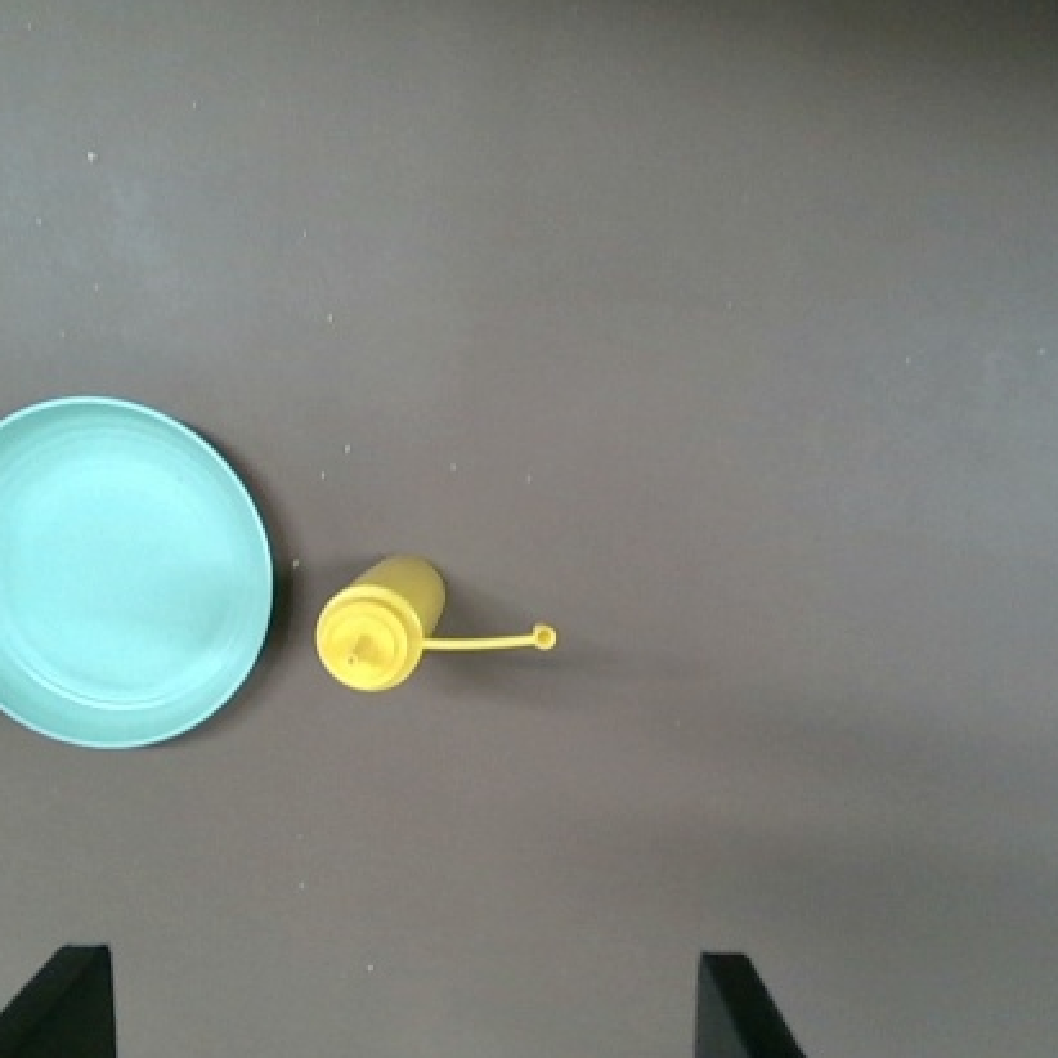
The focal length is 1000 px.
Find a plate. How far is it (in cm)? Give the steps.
Pixel: (99, 562)
Edges: (99, 397), (99, 745)
Apparent size = 745 − 397 = 348 px
Physical size ≈ 19.8 cm
Depth = focal length × physical size / apparent size = 1000 × 19.8 / 348 = 56.9 cm
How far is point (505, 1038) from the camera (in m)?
0.622
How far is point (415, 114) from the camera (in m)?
0.529
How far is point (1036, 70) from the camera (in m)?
0.515
